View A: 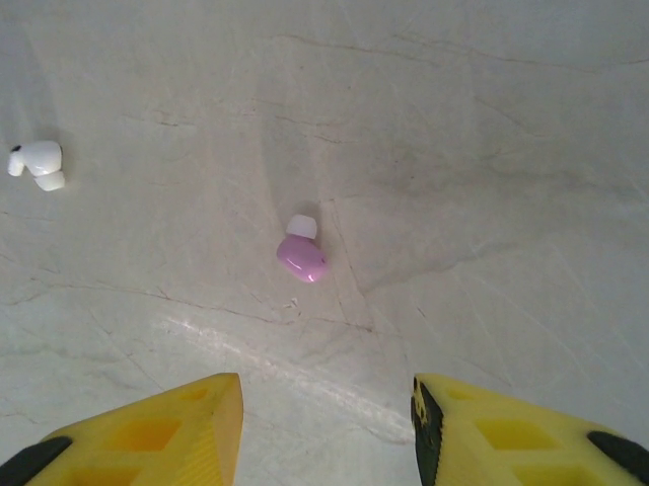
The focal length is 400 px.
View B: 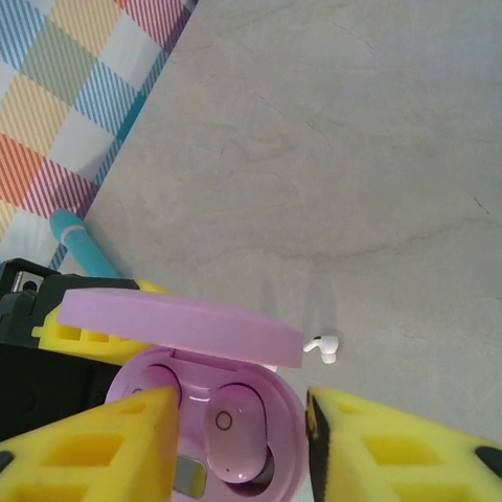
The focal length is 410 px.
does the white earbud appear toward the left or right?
Right
